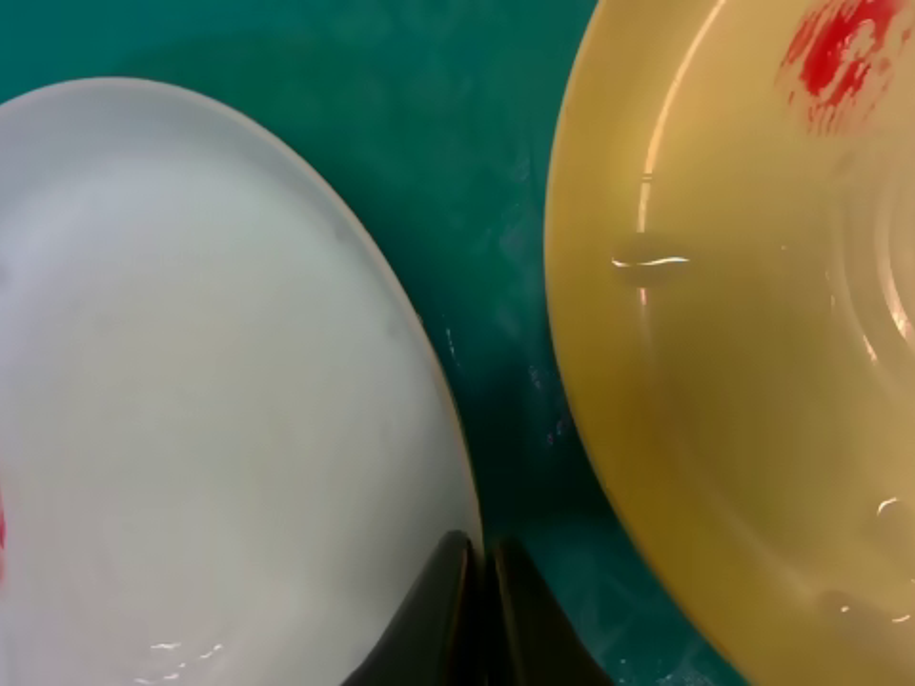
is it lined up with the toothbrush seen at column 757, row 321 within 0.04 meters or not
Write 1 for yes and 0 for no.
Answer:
no toothbrush in view
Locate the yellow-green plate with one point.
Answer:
column 866, row 343
